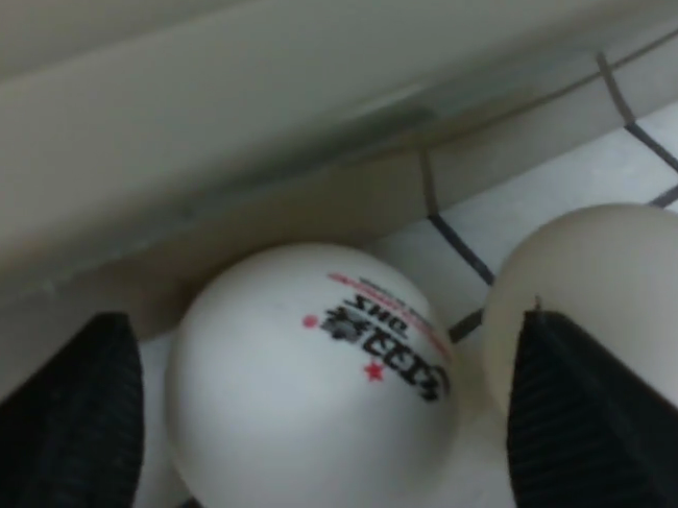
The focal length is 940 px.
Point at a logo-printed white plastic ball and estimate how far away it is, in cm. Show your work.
Location: (312, 410)
Edge pixels: (167, 376), (451, 376)
Span in the image = 451 - 167 = 284 px
Physical span ≈ 3.5 cm
Depth = focal length * physical span / span in the image = 940 * 3.5 / 284 = 11.6 cm
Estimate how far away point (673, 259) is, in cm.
13.0
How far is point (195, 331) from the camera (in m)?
0.114
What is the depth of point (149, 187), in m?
0.061
